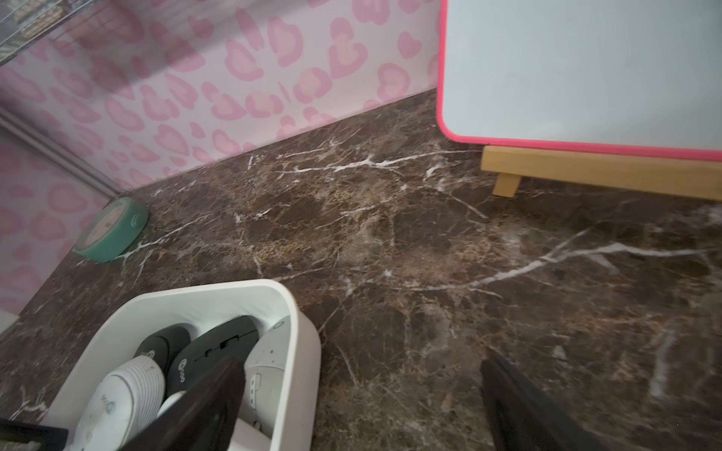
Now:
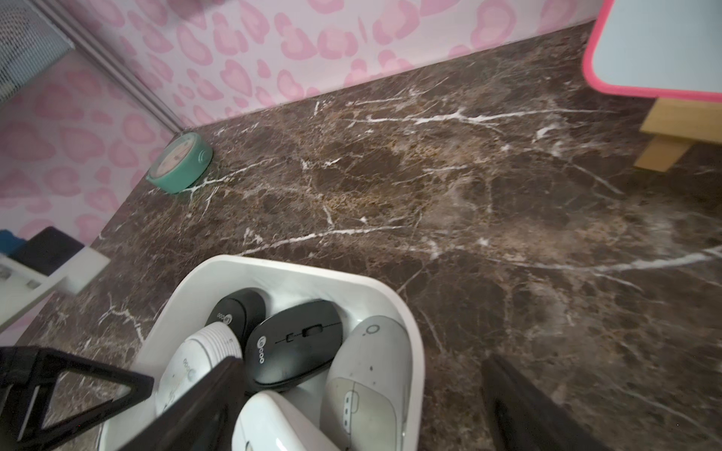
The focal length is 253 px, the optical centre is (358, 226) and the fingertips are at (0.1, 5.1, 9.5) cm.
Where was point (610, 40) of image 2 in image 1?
[452, 100]
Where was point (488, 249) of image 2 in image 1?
[391, 279]
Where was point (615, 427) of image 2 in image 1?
[487, 423]
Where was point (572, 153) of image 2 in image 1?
[452, 187]
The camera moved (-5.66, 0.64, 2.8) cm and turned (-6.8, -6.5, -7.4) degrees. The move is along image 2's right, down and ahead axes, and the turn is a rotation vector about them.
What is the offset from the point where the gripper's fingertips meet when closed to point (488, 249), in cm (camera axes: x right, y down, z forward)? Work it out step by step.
Match in image 1: (391, 279)
Lens distortion: small
Corrected for the turn = (391, 279) rotated by (6.8, 6.5, 7.4) degrees = (415, 255)
Disparity in x = 415 - 488 = -73 px
Pixels from centre = 415 - 358 = 57 px
Depth = (focal length * move right - pixels from centre * move ahead) / disparity = (253 * (-5.66) - 57 * 2.8) / (-73) = (-1431.98 - 159.6) / (-73) = -1591.58 / (-73) = 21.8 cm
Right of the camera: about 11.2 cm
Down from the camera: about 1.8 cm
From the fingertips = (right, down, depth) - fingertips = (11.2, 1.8, 21.8) - (0.1, 5.1, 9.5) = (11.1, -3.3, 12.3) cm
Would the fingertips close on that exact spot? no
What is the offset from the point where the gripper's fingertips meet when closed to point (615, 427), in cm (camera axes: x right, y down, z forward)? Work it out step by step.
Match in image 1: (487, 423)
Lens distortion: small
Corrected for the turn = (487, 423) rotated by (6.8, 6.5, 7.4) degrees = (488, 404)
Disparity in x = 488 - 615 = -127 px
Pixels from centre = 488 - 358 = 130 px
Depth = (focal length * move right - pixels from centre * move ahead) / disparity = (253 * (-5.66) - 130 * 2.8) / (-127) = (-1431.98 - 364) / (-127) = -1795.98 / (-127) = 14.1 cm
Right of the camera: about 14.4 cm
Down from the camera: about 10.5 cm
From the fingertips = (right, down, depth) - fingertips = (14.4, 10.5, 14.1) - (0.1, 5.1, 9.5) = (14.3, 5.4, 4.6) cm
Would the fingertips close on that exact spot? no
